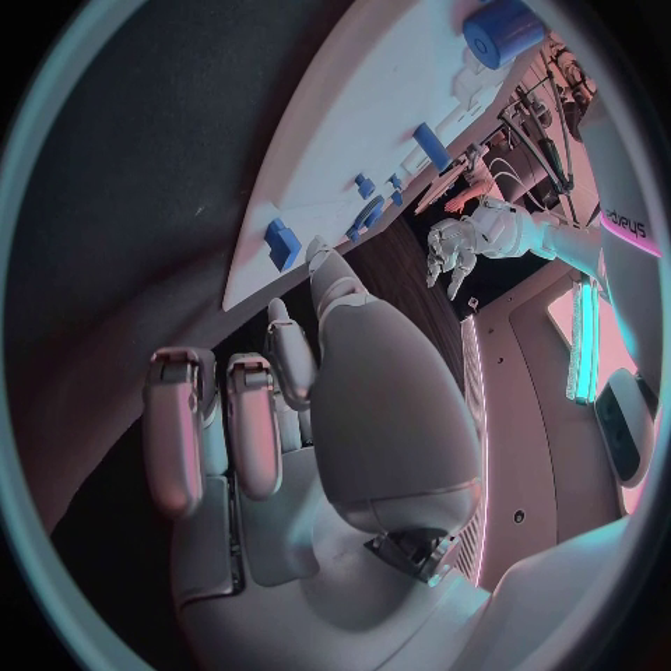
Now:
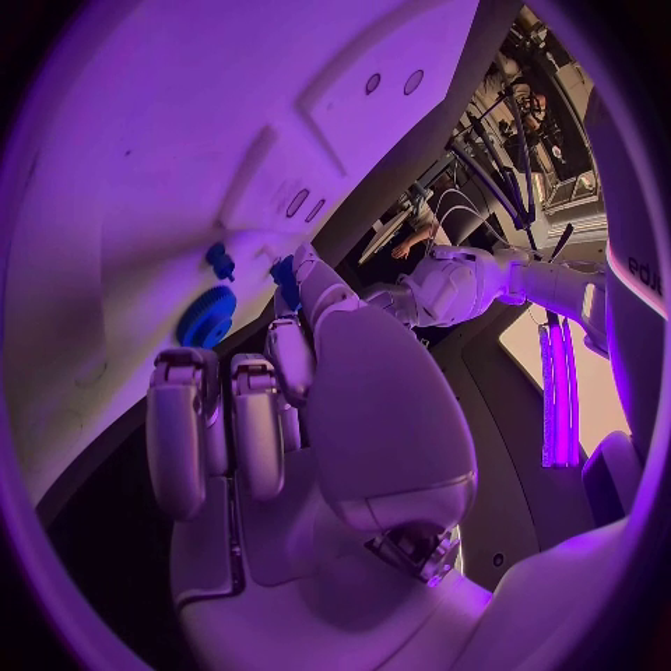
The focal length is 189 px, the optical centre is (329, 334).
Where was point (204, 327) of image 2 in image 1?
[368, 219]
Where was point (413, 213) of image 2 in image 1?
[468, 167]
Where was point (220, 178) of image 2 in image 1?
[404, 155]
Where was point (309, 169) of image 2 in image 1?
[425, 153]
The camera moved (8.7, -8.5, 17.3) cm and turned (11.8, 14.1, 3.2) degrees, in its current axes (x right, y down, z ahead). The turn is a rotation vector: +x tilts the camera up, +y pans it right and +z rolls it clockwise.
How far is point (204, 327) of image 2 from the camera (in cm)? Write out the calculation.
In image 1: (368, 219)
Lens distortion: too large to triangulate
Depth ≈ 13.7 cm
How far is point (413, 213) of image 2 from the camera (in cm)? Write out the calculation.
In image 1: (468, 167)
Lens distortion: too large to triangulate
Depth ≈ 133.6 cm
